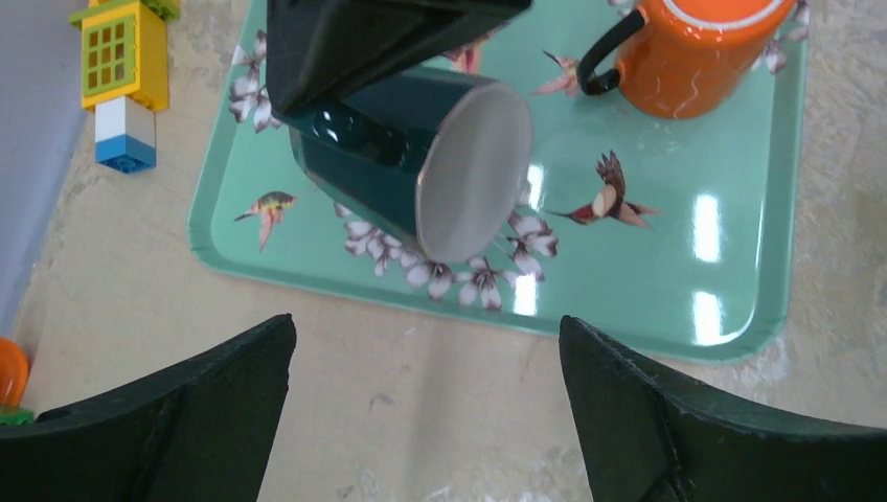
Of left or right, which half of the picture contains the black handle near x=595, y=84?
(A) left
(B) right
(B) right
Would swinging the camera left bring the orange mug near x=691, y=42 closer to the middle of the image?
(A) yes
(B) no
(B) no
